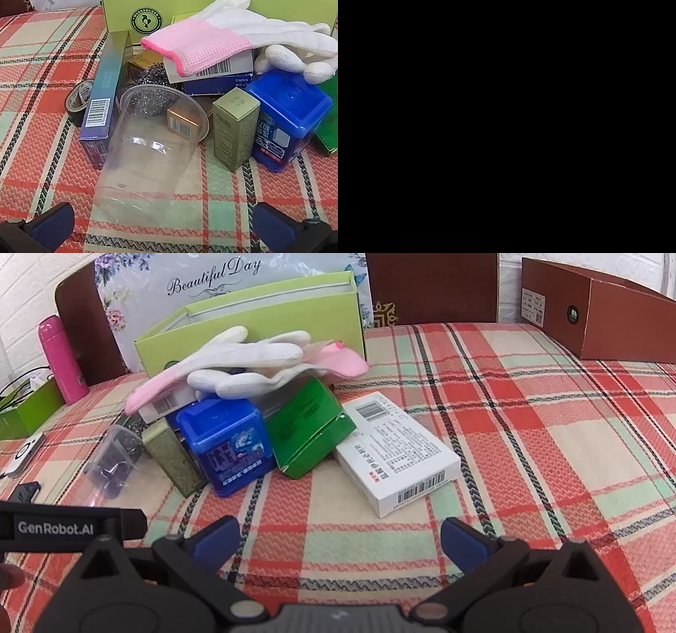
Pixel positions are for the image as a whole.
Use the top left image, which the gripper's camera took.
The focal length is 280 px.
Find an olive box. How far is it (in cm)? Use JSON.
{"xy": [234, 126], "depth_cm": 16.7}
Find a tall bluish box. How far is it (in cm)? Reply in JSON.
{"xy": [100, 104], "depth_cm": 20.5}
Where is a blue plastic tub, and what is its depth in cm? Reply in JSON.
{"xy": [287, 119], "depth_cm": 16.7}
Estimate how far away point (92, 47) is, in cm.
32.1
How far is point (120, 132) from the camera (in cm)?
19.3
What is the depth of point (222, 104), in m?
0.17
